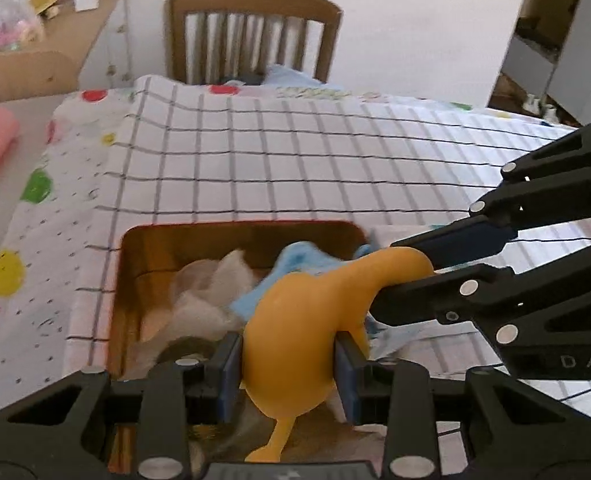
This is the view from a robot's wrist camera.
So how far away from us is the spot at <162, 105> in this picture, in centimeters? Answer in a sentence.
The spot at <162, 105> has a depth from the camera of 50 centimeters.
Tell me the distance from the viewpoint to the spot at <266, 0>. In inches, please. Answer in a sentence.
Looking through the camera, the spot at <266, 0> is about 39 inches away.
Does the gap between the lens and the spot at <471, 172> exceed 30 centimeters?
Yes.
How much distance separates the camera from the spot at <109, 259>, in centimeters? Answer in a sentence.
The distance between the lens and the spot at <109, 259> is 34 centimeters.
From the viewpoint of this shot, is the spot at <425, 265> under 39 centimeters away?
Yes.
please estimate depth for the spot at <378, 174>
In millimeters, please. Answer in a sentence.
Along the camera's viewing axis, the spot at <378, 174> is 481 millimeters out.
